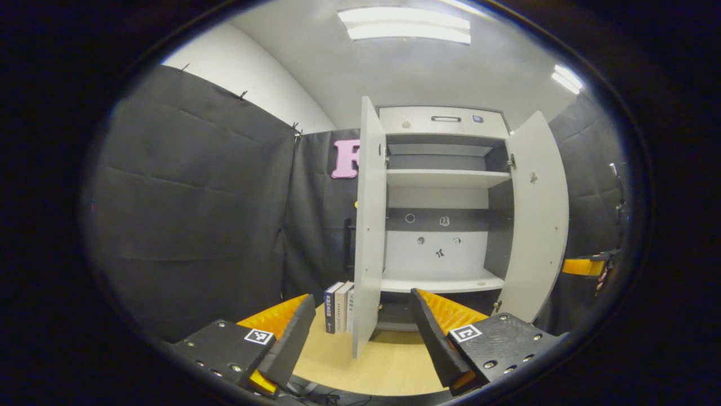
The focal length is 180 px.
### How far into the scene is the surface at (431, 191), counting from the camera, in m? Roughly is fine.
0.68 metres

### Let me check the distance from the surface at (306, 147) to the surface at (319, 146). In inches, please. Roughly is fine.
4 inches

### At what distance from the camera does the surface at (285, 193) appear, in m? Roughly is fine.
1.11 metres

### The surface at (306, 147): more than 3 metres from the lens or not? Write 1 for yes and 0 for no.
0

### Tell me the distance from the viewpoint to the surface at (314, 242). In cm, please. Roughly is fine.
100 centimetres

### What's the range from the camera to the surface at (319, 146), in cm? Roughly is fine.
113 centimetres

